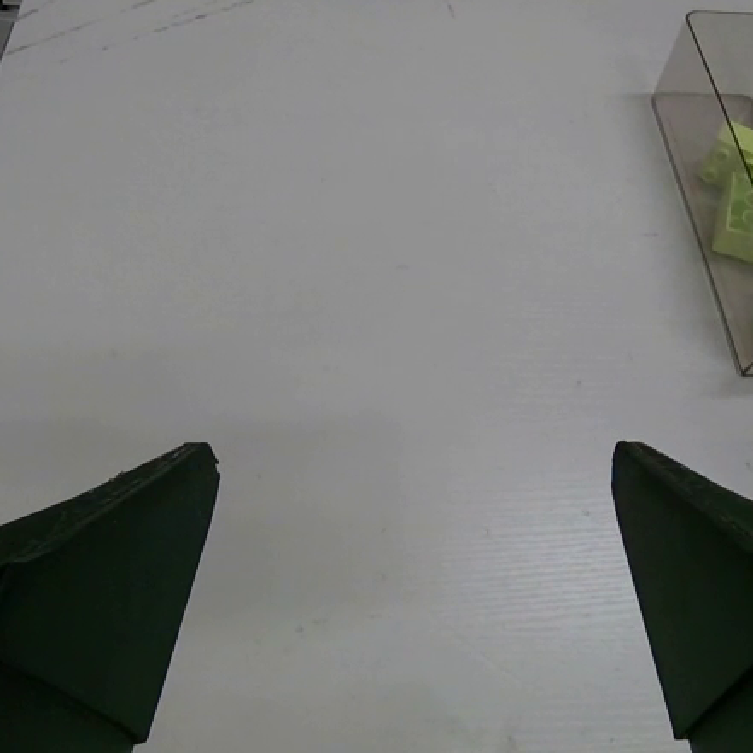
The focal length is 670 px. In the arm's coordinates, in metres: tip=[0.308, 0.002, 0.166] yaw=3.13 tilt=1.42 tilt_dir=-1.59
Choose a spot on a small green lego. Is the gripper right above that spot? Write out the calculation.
Small green lego: pixel (743, 236)
Going straight down, the gripper lands at: (392, 607)
Gap right in the picture ≈ 0.179 m
Gap up in the picture ≈ 0.184 m
Picture right, in the arm's axes = (cos(yaw), sin(yaw)) = (cos(3.13), sin(3.13)) = (-1.000, 0.012)
Picture up, in the arm's axes = (-sin(yaw), cos(yaw)) = (-0.012, -1.000)
Move = gap right · picture right + gap up · picture up = 0.179 · (-1.000, 0.012) + 0.184 · (-0.012, -1.000) = (-0.181, -0.182) m
Target = tip + move = (0.308, 0.002) + (-0.181, -0.182) = (0.127, -0.180) m
Length of the move = √((-0.181)² + (-0.182)²) = 0.257 m
Lined up (within 0.02 m)? 0.257 ≥ 0.02, so no
